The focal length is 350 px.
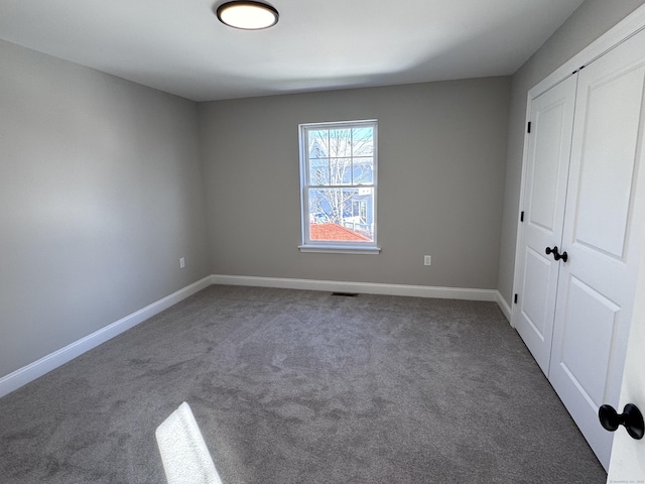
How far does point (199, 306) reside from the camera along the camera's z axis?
3879mm

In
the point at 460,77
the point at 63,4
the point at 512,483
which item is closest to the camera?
the point at 512,483

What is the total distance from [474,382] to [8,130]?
356 centimetres

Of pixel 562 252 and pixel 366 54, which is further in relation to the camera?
pixel 366 54

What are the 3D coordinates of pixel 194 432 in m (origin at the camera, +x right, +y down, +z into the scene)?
(-0.72, 1.06, 1.93)

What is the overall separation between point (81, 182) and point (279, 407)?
2402 mm

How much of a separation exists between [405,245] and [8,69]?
368cm

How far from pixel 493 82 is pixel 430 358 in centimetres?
276

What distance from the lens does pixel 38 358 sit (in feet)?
8.41

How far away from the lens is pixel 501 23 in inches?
88.4

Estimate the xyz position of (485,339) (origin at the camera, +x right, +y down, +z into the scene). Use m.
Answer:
(1.39, 0.83, 2.96)

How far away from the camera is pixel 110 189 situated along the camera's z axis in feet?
10.2

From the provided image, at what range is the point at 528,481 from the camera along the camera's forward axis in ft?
5.15

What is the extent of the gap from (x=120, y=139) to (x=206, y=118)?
132 cm

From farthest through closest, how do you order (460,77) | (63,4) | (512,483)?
(460,77) > (63,4) > (512,483)

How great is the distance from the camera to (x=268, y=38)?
2.42 m

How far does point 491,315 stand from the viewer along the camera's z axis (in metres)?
3.45

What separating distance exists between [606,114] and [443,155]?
6.71 feet

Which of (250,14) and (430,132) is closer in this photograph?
(250,14)

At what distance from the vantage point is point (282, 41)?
2.47 meters

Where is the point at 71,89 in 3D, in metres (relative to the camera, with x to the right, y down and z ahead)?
(-1.99, -1.21, 2.74)

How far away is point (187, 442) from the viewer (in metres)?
1.85

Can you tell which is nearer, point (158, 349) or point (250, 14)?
point (250, 14)
